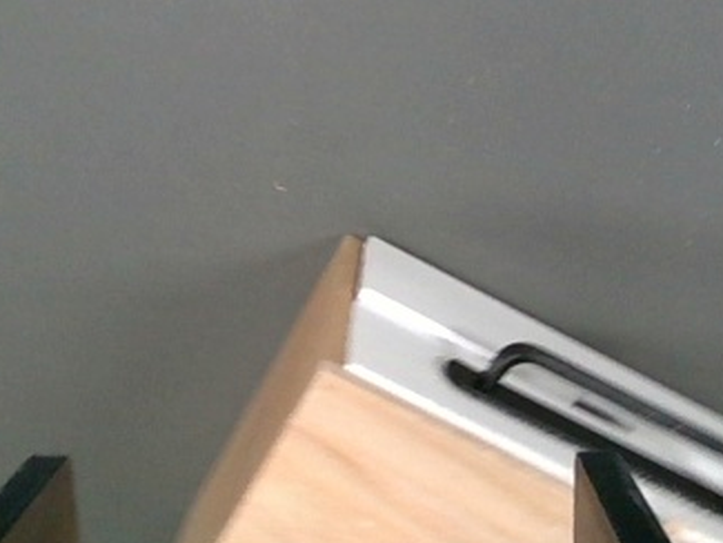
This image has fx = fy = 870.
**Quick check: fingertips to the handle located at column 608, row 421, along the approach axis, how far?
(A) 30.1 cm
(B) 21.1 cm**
A

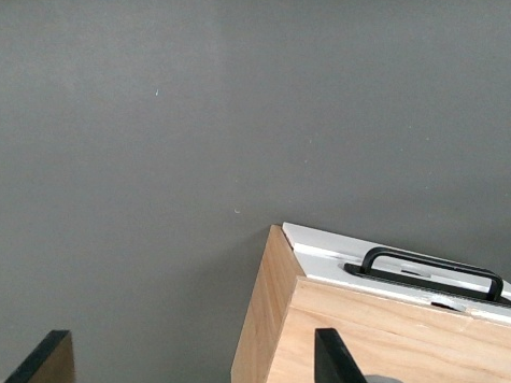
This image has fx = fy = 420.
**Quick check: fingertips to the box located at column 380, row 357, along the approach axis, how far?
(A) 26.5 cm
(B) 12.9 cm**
A

